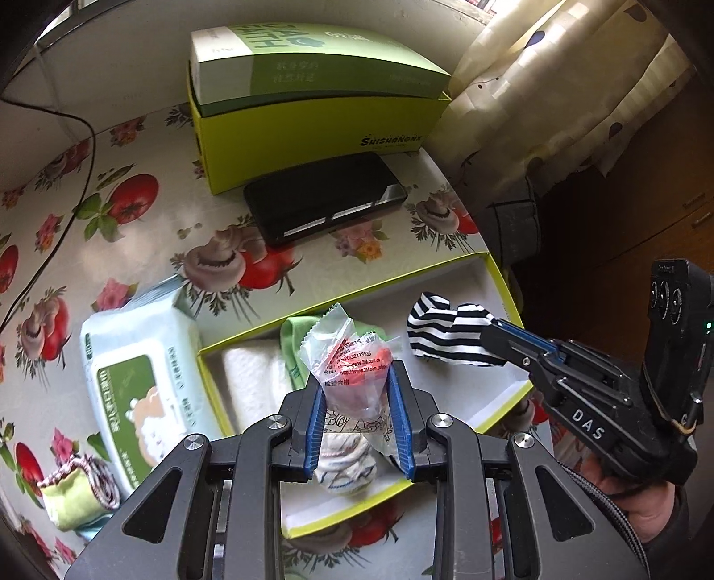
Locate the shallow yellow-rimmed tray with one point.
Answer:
[499,286]

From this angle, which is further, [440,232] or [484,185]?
[484,185]

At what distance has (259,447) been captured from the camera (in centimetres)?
6.7

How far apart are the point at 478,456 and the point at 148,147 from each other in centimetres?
40.4

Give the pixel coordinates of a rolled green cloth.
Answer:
(76, 495)

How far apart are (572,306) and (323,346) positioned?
0.95 m

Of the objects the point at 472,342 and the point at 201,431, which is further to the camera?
the point at 472,342

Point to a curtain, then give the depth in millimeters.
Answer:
(535, 112), 255 millimeters

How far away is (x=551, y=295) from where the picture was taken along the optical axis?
771mm

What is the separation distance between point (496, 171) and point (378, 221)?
24.9 cm

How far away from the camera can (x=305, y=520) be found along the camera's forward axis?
0.16 metres

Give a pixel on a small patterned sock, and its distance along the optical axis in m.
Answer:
[344,464], 0.157 m

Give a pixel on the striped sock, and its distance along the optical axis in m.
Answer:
[439, 328], 0.198 m

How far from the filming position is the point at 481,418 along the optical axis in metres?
0.23

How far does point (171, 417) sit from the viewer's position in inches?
4.71

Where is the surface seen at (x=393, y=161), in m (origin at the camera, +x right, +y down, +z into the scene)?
(0.048, -0.175, 0.314)

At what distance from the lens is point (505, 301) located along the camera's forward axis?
0.26 metres

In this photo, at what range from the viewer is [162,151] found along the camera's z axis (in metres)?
0.23

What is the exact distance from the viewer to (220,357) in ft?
0.56

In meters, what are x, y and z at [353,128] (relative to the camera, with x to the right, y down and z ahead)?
(-0.002, -0.174, 0.241)

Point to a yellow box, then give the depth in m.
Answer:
[313,121], 0.208 m

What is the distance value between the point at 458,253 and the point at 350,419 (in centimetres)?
24.2

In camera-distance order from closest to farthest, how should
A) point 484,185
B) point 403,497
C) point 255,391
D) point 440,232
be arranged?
point 255,391 < point 403,497 < point 440,232 < point 484,185
